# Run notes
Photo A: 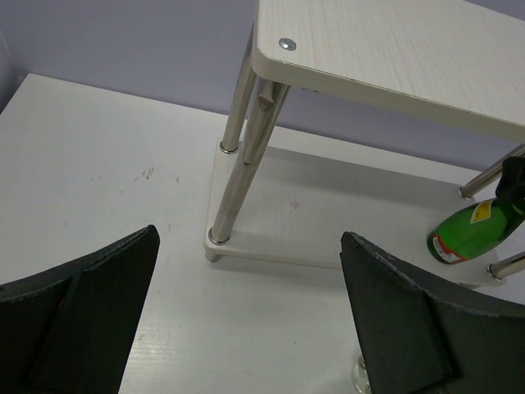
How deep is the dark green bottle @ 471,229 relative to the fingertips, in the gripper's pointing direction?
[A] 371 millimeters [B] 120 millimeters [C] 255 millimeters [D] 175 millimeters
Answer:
D
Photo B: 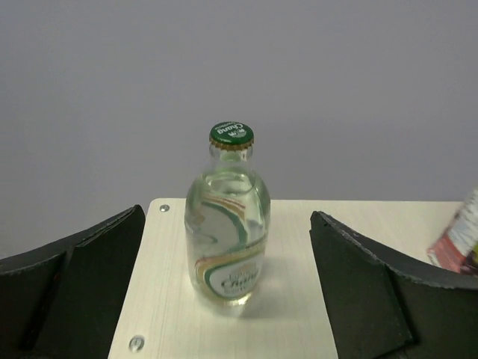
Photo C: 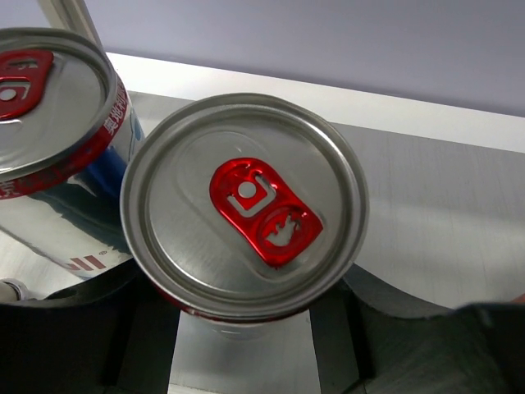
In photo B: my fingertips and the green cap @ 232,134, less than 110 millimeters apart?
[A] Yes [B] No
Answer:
A
